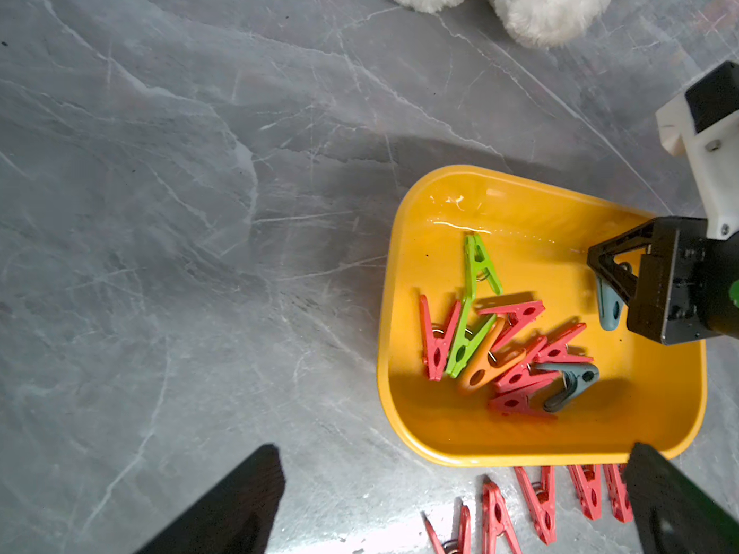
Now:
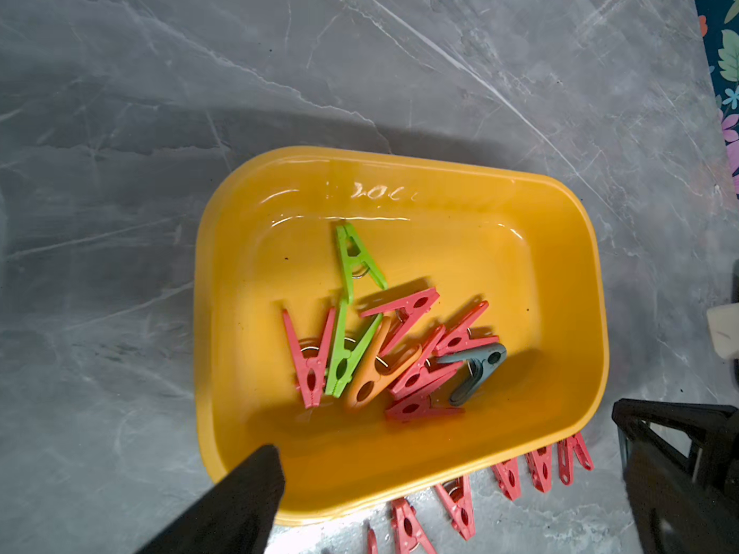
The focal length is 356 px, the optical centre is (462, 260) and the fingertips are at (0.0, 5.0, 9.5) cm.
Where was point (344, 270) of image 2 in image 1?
[470, 272]
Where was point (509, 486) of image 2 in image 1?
[590, 504]
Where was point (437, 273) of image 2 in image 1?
[543, 290]
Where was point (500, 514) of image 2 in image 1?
[578, 532]
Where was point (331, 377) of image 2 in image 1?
[452, 359]
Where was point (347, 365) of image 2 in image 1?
[464, 352]
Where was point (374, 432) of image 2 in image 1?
[479, 416]
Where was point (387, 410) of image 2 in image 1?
[491, 399]
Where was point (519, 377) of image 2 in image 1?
[608, 402]
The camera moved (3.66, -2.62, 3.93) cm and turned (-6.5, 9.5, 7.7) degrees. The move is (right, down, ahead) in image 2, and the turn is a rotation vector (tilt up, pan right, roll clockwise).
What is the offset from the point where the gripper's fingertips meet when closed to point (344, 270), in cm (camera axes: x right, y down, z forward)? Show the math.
Same point in image 1: (470, 272)
Lens distortion: small
Corrected for the turn = (470, 272) rotated by (6.5, -9.5, -7.7) degrees = (409, 234)
Disparity in x = 409 - 344 = 65 px
Pixels from centre = 409 - 462 = -53 px
Depth = (focal length * move right - pixels from centre * move ahead) / disparity = (356 * 3.66 - (-53) * 3.93) / 65 = (1302.96 - (-208.29)) / 65 = 1511.25 / 65 = 23.2 cm
Right of the camera = (x - centre x) * depth / focal length = (344 - 462) * 23.2 / 356 = -7.7 cm
Down from the camera = (y - centre y) * depth / focal length = (270 - 260) * 23.2 / 356 = 0.7 cm
From the fingertips = (right, down, depth) - fingertips = (-7.7, 0.7, 23.2) - (0.0, 5.0, 9.5) = (-7.7, -4.3, 13.7) cm
If I closed now, would that point be between the fingertips? no
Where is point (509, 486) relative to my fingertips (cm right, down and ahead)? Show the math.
Same point in image 1: (590, 504)
Lens distortion: small
Corrected for the turn = (590, 504) rotated by (6.5, -9.5, -7.7) degrees = (546, 426)
Disparity in y = 426 - 486 = -60 px
Pixels from centre = 426 - 260 = 166 px
Depth = (focal length * move down - pixels from centre * move ahead) / disparity = (356 * (-2.62) - 166 * 3.93) / (-60) = (-932.72 - 652.38) / (-60) = -1585.1 / (-60) = 26.4 cm
Right of the camera ≈ 3.5 cm
Down from the camera ≈ 15.7 cm
From the fingertips = (right, down, depth) - fingertips = (3.5, 15.7, 26.4) - (0.0, 5.0, 9.5) = (3.5, 10.7, 16.9) cm
If I closed now, would that point be between the fingertips? no
